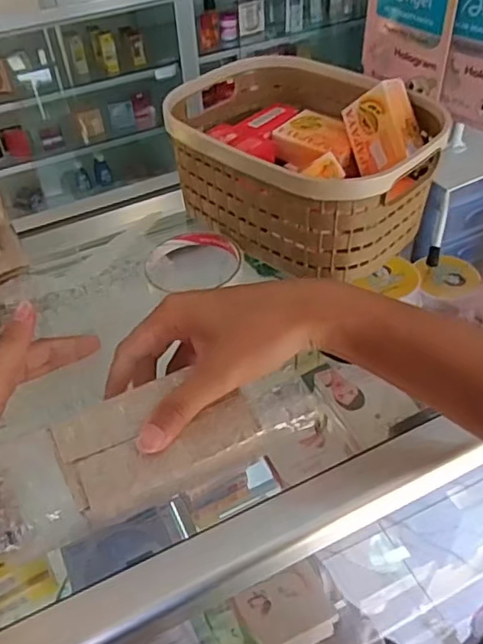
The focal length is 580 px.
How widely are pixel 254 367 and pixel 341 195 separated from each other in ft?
0.512

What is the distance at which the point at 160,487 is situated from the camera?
29.5 cm

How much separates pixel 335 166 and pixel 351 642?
3.337 feet

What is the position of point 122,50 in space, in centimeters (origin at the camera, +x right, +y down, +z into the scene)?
(-36.2, -82.7, 176.1)

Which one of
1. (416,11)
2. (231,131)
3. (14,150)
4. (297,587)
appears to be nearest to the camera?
(416,11)

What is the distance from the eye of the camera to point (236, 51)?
1908 mm

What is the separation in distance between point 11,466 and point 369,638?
42.93 inches

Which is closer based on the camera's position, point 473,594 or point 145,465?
point 145,465

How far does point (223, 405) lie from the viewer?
313mm

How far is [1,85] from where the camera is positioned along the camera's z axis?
1.629 metres

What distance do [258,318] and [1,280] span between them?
20.4cm

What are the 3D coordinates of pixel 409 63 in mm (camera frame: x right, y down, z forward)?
(131, -203, 458)

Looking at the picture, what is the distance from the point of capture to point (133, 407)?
0.310 m

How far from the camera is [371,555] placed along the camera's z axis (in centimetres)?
128.9

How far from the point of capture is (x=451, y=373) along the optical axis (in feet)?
0.947

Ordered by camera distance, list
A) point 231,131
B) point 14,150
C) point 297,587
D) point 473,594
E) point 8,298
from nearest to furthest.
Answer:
1. point 8,298
2. point 297,587
3. point 231,131
4. point 473,594
5. point 14,150

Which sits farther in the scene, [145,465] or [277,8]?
[277,8]

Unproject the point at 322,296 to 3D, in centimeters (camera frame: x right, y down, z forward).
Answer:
(4.2, -1.4, 30.2)

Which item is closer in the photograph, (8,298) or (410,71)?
(8,298)

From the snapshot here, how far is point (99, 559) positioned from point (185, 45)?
1.627 metres

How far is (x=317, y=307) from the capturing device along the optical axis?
0.300 meters

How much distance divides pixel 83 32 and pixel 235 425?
1689 mm

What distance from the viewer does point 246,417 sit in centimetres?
31.2
